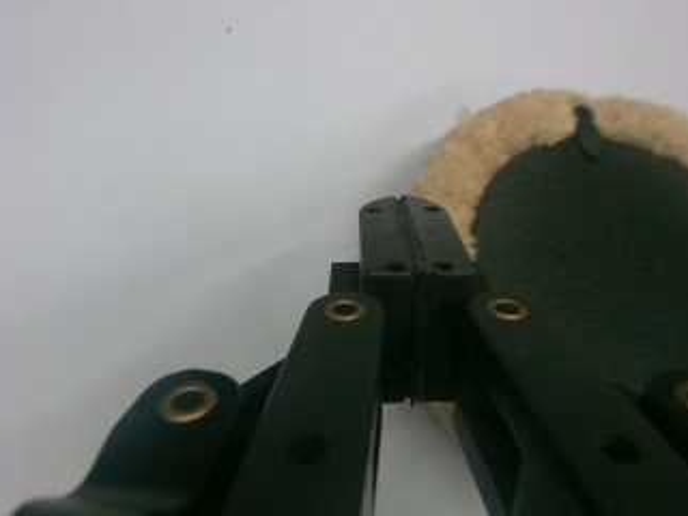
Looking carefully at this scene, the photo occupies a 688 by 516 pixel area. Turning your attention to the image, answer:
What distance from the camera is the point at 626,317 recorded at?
0.114 m

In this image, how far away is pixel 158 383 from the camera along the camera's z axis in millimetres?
65

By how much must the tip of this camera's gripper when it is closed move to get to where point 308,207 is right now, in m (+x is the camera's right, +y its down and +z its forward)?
(-0.022, -0.013, 0.053)

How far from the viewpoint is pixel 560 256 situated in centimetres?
12.2

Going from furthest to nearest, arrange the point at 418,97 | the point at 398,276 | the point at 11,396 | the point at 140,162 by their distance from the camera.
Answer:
1. the point at 418,97
2. the point at 140,162
3. the point at 11,396
4. the point at 398,276

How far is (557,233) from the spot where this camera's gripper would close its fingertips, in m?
0.052

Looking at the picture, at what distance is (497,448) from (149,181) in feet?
0.452

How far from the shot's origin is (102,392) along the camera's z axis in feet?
0.422

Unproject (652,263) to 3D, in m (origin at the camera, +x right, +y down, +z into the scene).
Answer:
(0.084, 0.001, 0.123)

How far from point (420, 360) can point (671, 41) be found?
0.232 metres

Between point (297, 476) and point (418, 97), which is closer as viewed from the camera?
point (297, 476)

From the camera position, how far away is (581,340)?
111 mm

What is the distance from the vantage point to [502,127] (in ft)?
0.476

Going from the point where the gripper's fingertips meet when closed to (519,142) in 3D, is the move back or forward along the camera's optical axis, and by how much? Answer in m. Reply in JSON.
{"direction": "forward", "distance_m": 0.037}

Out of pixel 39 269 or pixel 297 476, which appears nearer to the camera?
pixel 297 476

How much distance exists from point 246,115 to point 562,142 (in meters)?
0.112

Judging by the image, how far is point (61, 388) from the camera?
12.8 centimetres

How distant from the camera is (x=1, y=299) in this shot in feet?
0.453

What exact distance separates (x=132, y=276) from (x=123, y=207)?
0.025 m

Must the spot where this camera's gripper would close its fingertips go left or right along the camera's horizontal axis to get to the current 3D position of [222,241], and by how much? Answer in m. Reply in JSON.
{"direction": "left", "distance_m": 0.049}

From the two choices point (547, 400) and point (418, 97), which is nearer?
point (547, 400)

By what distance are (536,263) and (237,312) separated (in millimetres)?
87

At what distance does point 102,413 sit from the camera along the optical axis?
126 mm

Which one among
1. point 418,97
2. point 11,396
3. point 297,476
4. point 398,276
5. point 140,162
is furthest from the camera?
point 418,97

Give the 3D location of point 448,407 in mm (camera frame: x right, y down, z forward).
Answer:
(28, 40, 123)

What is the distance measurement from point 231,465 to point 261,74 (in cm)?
16.4

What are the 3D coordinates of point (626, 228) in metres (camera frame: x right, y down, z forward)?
(0.083, -0.008, 0.131)
